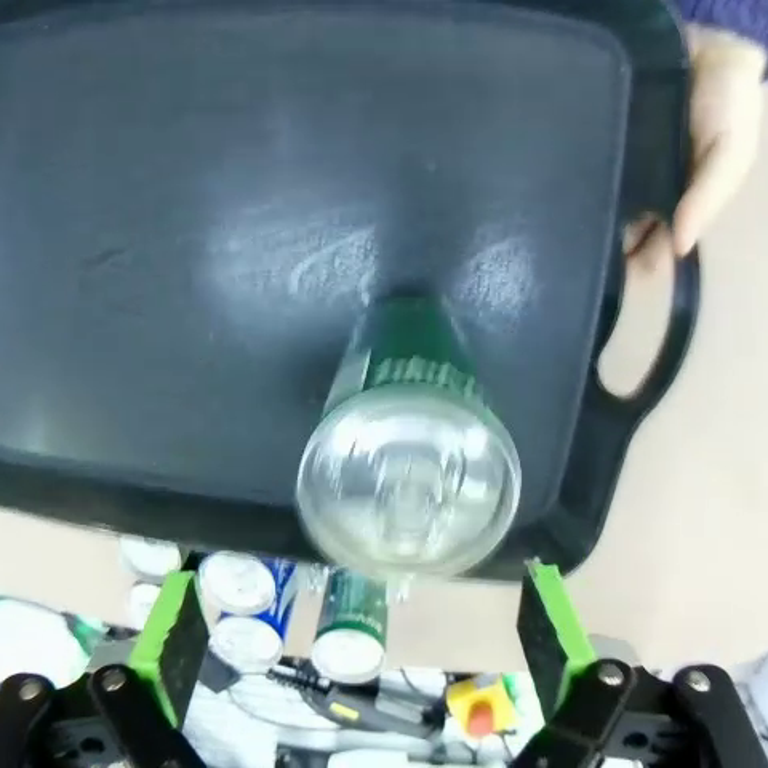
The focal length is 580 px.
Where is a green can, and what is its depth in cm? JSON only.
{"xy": [348, 655], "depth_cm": 37.7}
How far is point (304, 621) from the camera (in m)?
0.55
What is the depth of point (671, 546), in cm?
49.6
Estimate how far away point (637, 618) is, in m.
0.53
